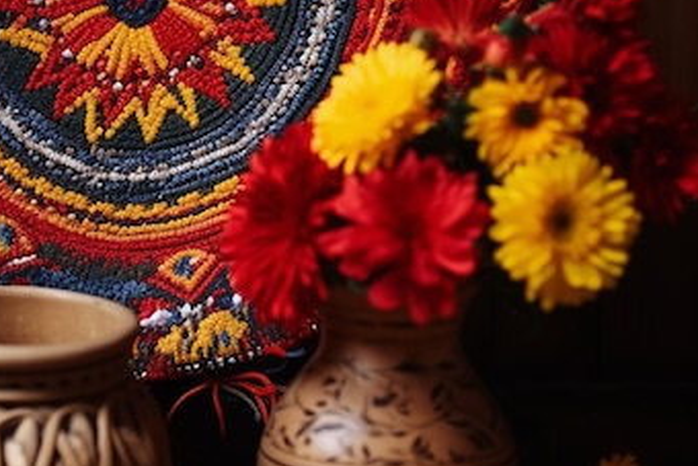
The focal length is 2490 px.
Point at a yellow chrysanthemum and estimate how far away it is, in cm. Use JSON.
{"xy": [563, 226], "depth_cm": 115.1}
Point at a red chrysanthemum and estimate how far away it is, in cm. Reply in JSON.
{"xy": [280, 228], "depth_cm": 118.8}
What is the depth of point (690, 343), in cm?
141.2
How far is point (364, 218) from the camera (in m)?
1.15
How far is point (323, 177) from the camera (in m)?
1.20
